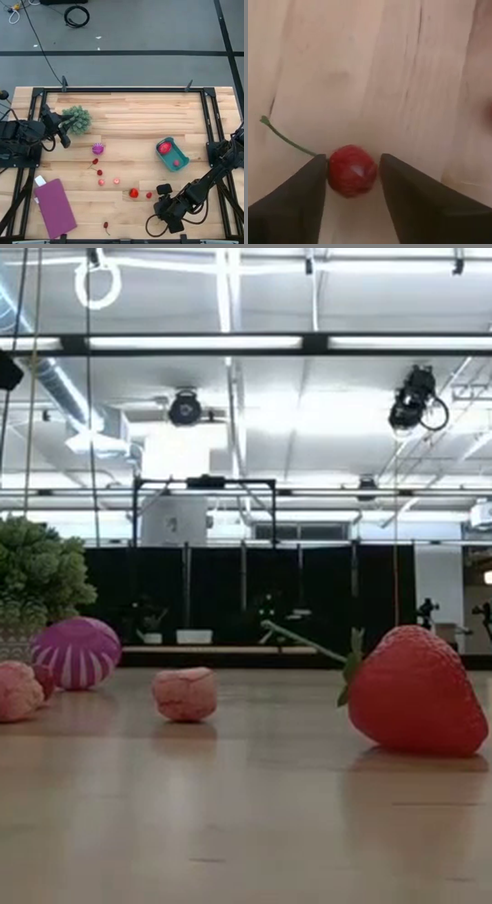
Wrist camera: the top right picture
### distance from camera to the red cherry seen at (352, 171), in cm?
9.8

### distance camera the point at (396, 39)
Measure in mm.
121

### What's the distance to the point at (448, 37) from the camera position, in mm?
122

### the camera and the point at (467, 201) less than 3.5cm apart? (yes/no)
No

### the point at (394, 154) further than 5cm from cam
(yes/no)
Yes

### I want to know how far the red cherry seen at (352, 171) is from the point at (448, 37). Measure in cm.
8.6

